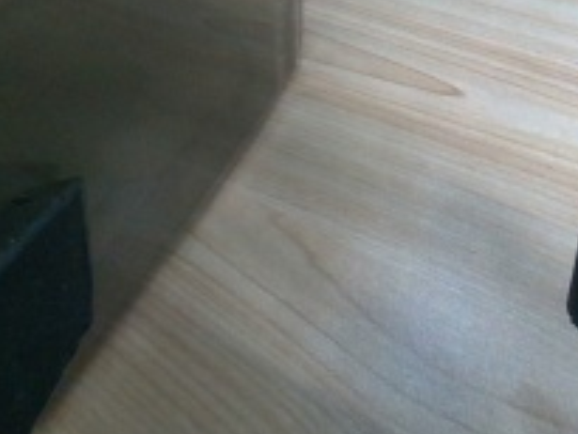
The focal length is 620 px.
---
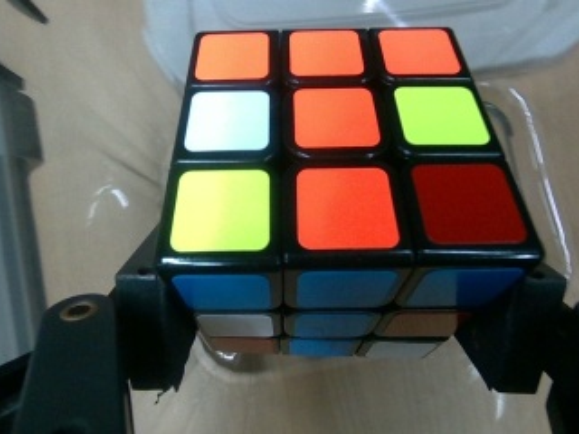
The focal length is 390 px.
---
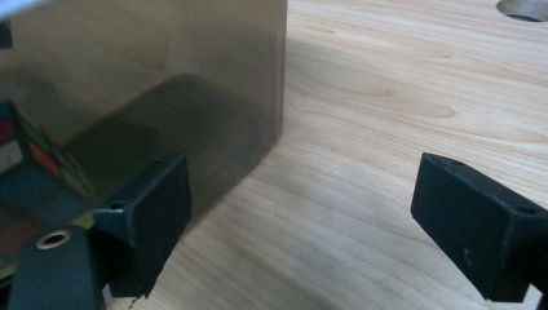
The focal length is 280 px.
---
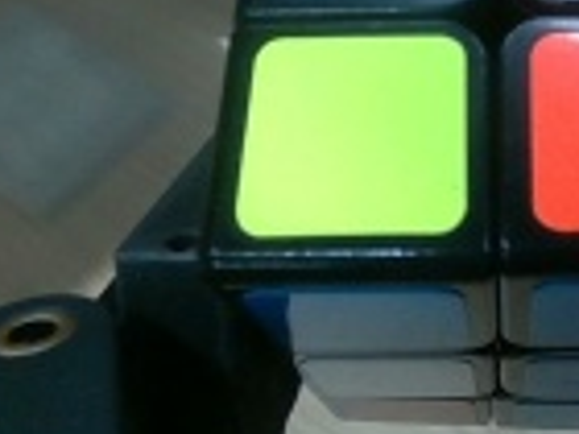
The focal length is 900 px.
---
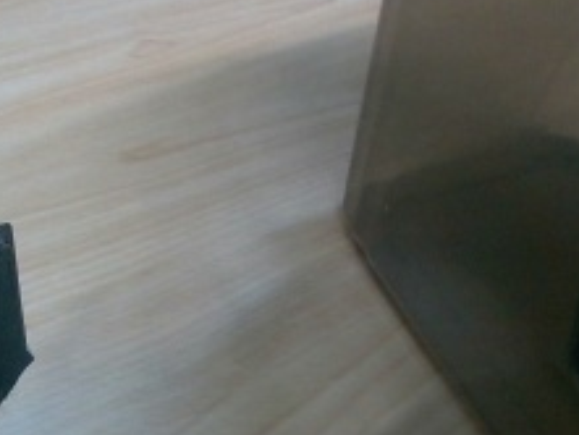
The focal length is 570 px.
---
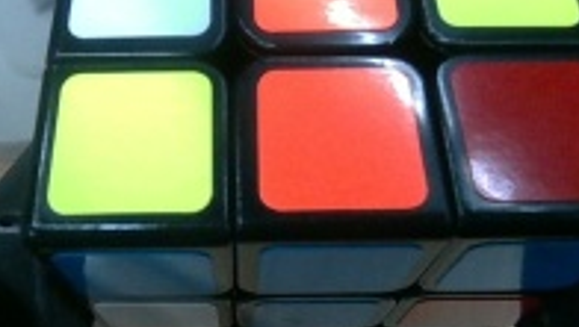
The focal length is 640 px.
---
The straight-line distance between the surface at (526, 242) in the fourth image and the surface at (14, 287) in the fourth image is 21.7 cm.
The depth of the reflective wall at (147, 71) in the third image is 7.9 cm.
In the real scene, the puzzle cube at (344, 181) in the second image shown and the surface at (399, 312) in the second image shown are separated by 3.0 cm, point to point.
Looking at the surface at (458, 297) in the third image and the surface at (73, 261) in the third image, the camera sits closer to the surface at (73, 261) in the third image.
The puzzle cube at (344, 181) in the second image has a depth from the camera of 7.2 cm.
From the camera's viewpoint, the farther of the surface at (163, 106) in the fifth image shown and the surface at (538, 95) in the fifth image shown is the surface at (163, 106) in the fifth image shown.
